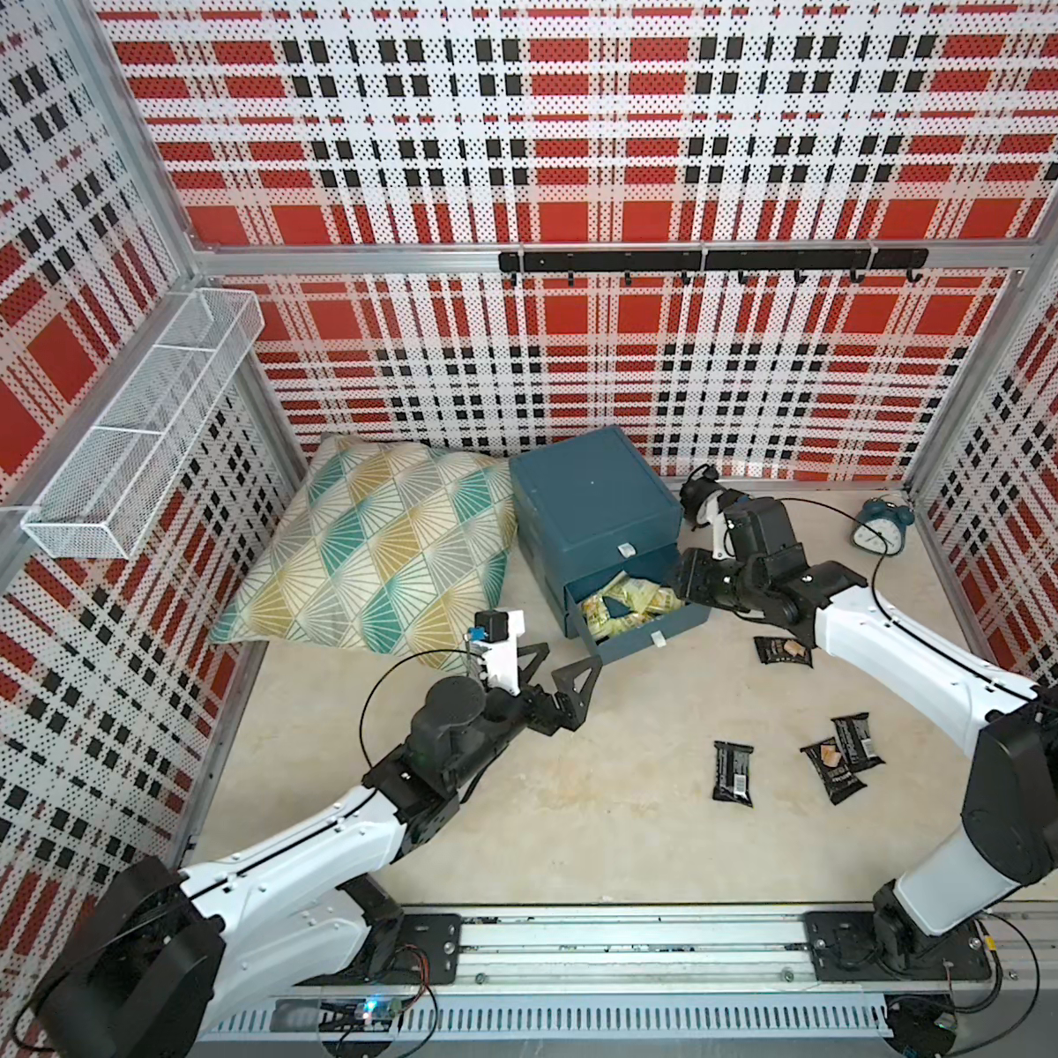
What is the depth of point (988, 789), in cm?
46.3
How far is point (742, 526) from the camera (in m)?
0.69
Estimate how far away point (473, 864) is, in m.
0.82
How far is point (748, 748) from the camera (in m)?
0.90
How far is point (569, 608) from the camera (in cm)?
94.5
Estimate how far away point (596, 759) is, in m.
0.90
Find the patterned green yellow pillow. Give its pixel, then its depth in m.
(403, 549), 0.946 m
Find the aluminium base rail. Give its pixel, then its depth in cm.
(1039, 974), 68.4 cm
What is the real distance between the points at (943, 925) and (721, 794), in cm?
29.7
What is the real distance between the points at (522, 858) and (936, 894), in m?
0.47
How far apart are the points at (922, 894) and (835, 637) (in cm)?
26.8
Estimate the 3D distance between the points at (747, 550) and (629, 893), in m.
0.45
